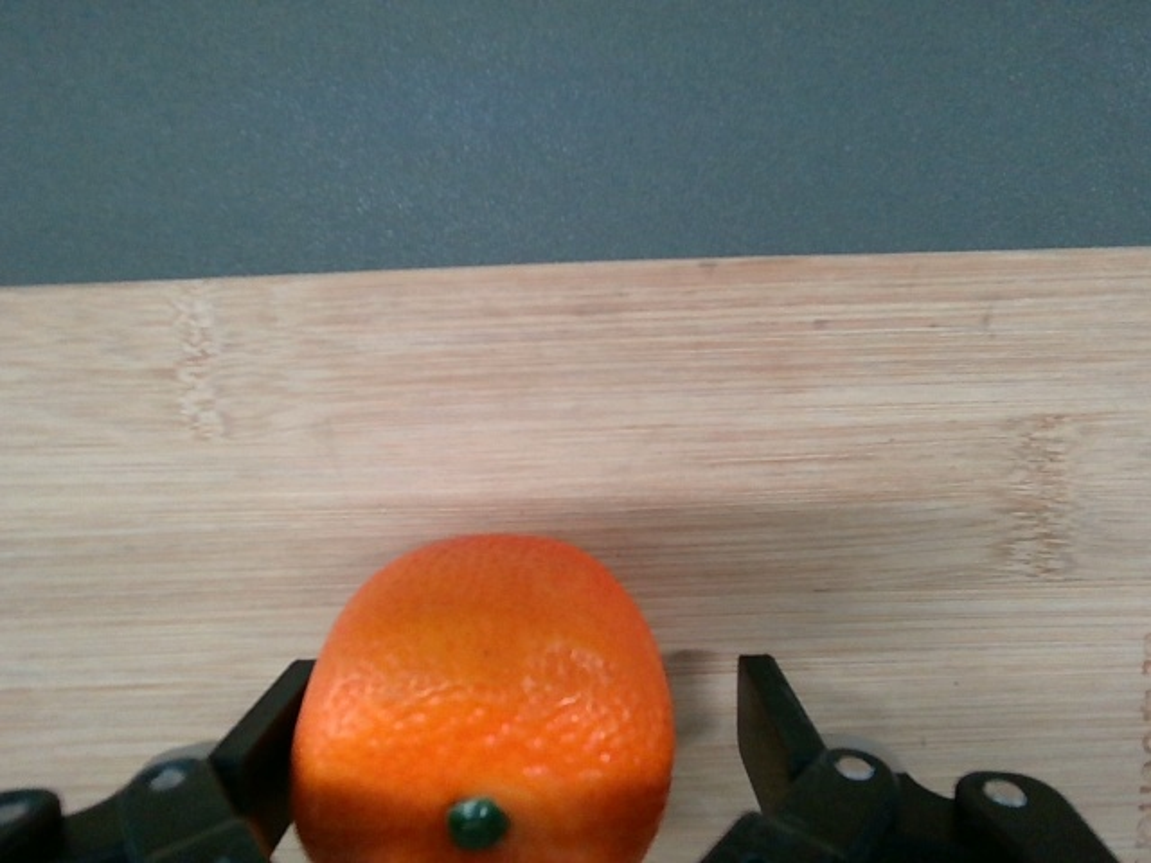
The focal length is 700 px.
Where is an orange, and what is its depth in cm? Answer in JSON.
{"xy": [486, 714], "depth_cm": 10.0}
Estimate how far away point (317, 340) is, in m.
0.150
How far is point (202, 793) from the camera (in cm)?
10.1
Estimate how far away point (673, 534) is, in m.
0.153
